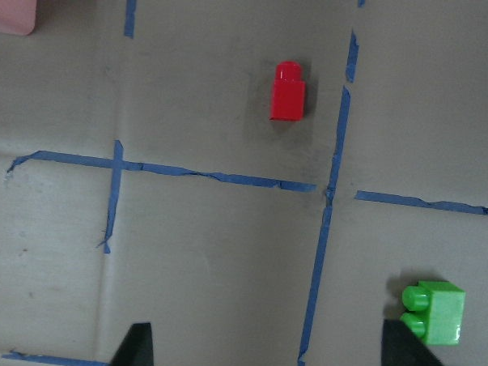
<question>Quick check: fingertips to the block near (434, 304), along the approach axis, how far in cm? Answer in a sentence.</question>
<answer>The fingertips would draw level with the block near (434, 304) after a forward move of 23.7 cm.</answer>
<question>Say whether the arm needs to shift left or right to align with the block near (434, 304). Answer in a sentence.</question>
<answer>The side of the gripper that the block near (434, 304) is on is the right.</answer>
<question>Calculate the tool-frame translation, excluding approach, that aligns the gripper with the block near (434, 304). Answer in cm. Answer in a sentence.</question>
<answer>Aligning the claw with the block near (434, 304) in the gripper's frame takes 20.0 cm right and 8.7 cm down.</answer>
